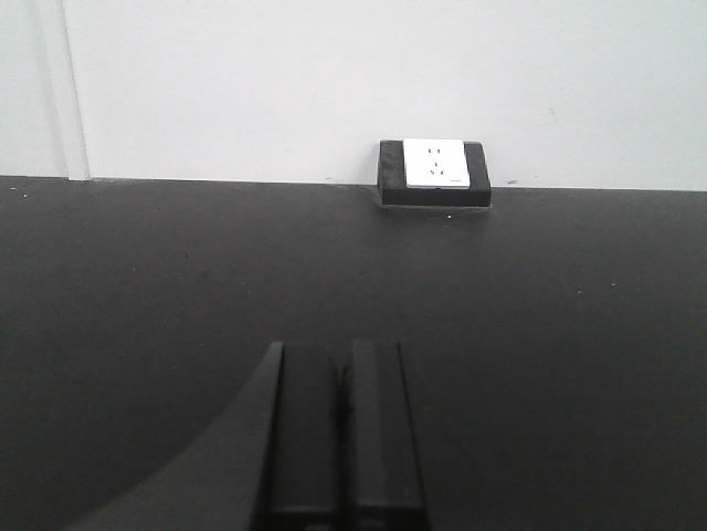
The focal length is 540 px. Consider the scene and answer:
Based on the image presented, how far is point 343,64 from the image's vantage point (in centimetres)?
75.2

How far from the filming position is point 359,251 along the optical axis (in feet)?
1.99

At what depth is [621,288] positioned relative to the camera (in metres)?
0.55

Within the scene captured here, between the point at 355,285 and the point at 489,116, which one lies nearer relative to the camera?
the point at 355,285

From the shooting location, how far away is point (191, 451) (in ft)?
0.27

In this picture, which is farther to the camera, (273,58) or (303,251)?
(273,58)

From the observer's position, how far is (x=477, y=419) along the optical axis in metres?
0.37

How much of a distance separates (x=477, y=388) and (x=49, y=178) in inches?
27.40

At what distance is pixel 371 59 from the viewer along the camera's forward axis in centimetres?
74.9

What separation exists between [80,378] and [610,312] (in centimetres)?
44.7

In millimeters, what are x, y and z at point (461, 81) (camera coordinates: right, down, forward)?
(170, -223, 764)

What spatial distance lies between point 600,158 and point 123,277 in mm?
680

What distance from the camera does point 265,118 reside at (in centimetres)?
78.2

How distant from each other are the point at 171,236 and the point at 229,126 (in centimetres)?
22.5

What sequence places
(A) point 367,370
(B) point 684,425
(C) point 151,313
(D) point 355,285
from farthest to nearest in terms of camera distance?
1. (D) point 355,285
2. (C) point 151,313
3. (B) point 684,425
4. (A) point 367,370

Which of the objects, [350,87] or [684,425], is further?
[350,87]

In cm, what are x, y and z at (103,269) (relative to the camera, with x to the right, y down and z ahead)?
(-23.7, 2.8, 55.1)

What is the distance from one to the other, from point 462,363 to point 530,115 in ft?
1.61

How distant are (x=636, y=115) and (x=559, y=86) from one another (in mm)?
126

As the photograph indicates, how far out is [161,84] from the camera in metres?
0.76

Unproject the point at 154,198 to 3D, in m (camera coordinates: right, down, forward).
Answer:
(-0.252, -0.058, 0.745)

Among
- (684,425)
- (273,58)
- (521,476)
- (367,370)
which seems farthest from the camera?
(273,58)

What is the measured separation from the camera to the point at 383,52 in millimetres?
746
